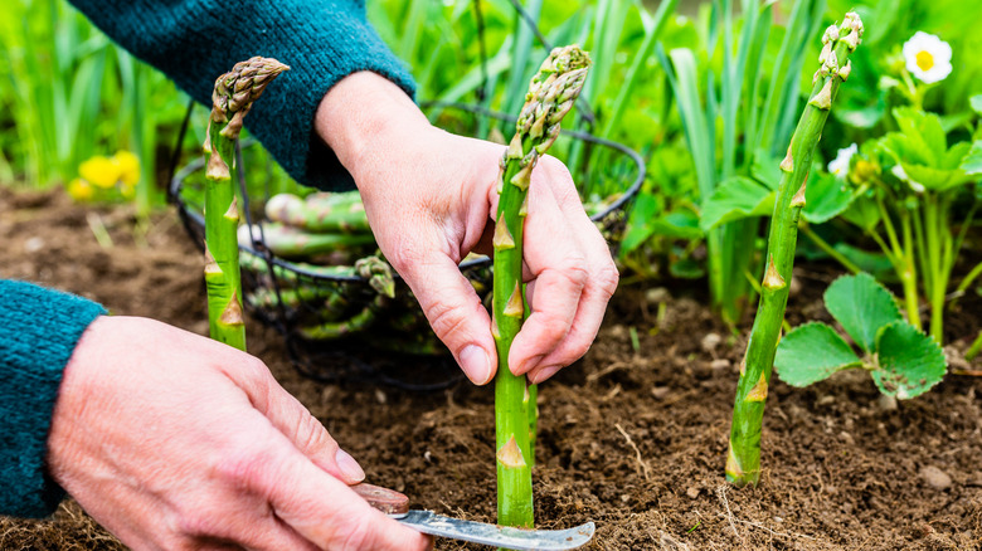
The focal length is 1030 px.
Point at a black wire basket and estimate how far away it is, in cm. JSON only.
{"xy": [354, 296], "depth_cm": 50.9}
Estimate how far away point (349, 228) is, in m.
0.546
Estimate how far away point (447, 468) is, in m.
0.452
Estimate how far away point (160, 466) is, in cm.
31.9
